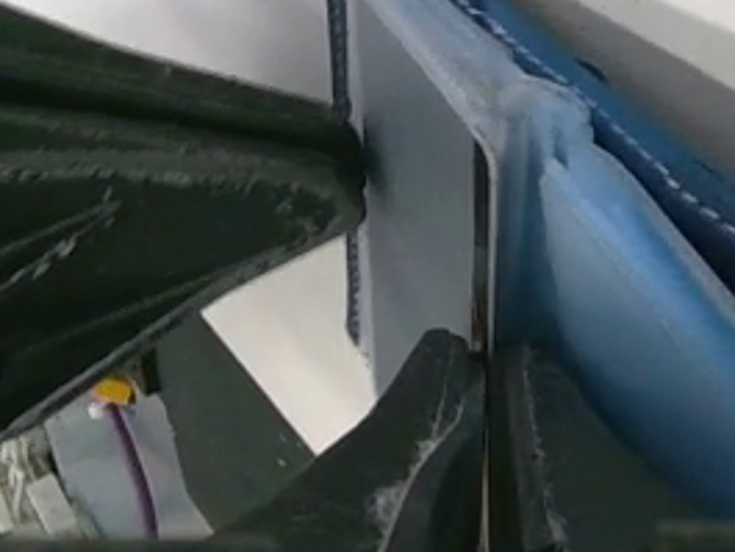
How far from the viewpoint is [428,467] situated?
95 millimetres

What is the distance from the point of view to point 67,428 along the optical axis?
81.3 centimetres

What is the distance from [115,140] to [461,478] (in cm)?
9.2

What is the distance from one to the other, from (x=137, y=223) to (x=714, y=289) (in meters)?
0.101

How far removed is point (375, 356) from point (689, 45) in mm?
99

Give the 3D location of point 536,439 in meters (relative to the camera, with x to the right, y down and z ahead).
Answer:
(0.016, 0.015, 0.101)

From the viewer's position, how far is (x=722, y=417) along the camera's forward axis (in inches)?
4.09

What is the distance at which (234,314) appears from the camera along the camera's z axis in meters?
0.334

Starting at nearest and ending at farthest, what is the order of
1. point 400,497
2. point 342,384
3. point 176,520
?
point 400,497, point 342,384, point 176,520

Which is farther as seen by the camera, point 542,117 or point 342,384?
point 342,384

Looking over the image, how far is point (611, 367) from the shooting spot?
0.400ft

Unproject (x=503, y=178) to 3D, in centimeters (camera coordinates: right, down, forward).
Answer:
(1.6, -1.1, 12.7)

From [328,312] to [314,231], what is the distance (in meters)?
0.080

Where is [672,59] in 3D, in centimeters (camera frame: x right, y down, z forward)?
(3.7, -2.6, 12.6)

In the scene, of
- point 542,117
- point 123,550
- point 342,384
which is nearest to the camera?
point 123,550

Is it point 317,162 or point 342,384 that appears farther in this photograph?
point 342,384

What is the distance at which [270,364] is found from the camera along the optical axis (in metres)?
0.320

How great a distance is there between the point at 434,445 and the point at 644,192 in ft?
0.126

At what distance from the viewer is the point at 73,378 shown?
0.191 meters

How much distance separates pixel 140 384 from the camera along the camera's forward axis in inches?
18.31

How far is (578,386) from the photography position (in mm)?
131

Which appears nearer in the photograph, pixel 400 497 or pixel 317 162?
pixel 400 497

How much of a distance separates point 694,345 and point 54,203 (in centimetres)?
10.6
